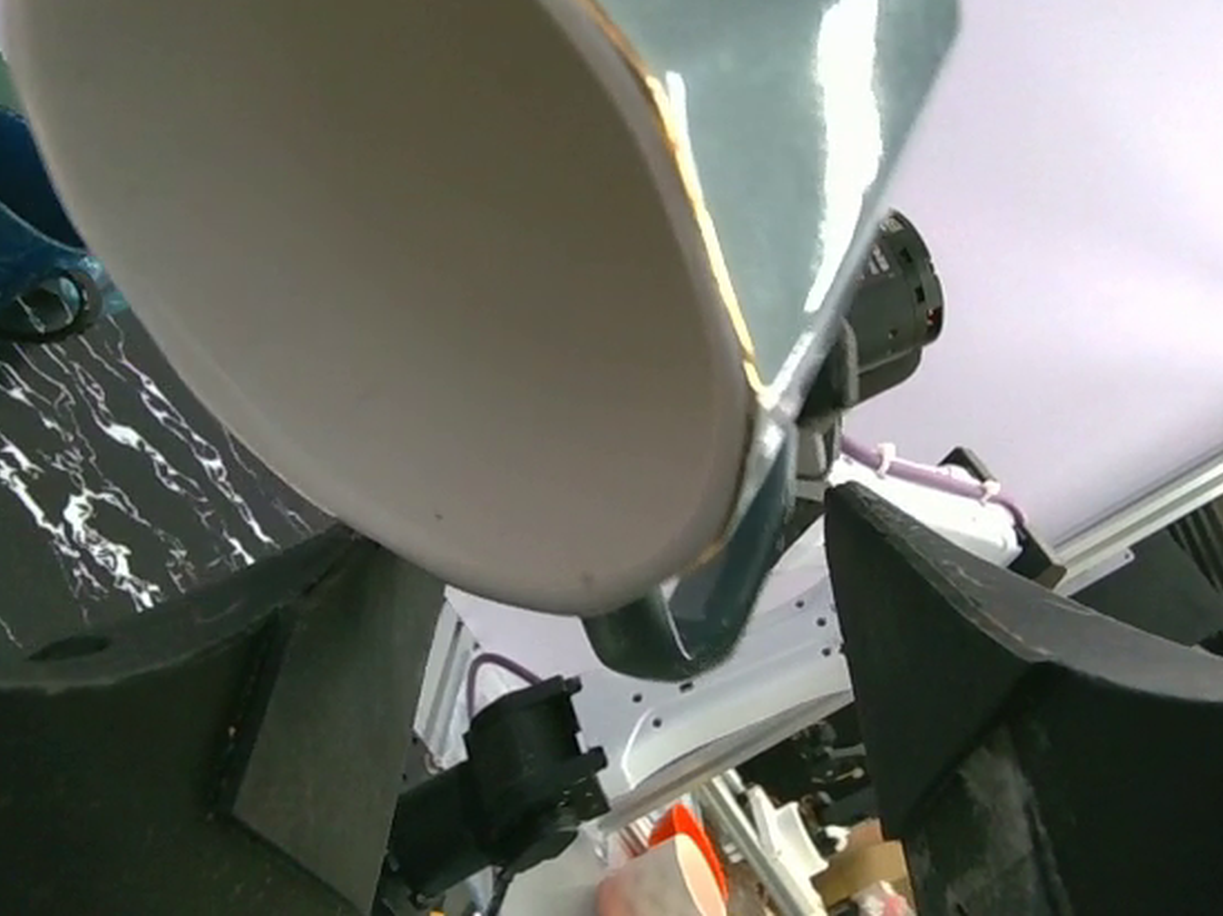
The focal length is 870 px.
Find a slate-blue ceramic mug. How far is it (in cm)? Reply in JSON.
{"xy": [23, 281], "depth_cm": 43.5}
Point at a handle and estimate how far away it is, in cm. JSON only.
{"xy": [87, 313], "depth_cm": 54.7}
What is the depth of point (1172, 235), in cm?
79.2
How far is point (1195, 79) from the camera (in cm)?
75.8
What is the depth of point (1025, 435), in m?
0.83
